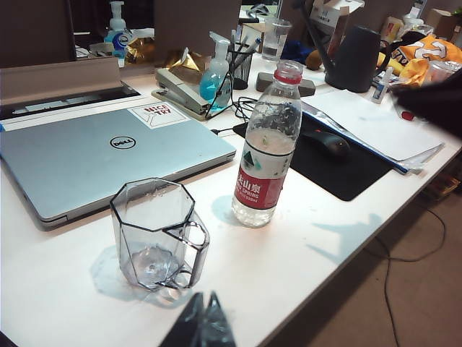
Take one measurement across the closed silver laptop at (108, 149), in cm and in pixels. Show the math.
Real size ≈ 31.6 cm
Opposite edges: (17, 185), (190, 119)
Apparent size = √((190 - 17)² + (185 - 119)²) = 185 px
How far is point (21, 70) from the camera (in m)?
0.637
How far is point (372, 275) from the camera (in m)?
1.486
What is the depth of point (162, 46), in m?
0.869
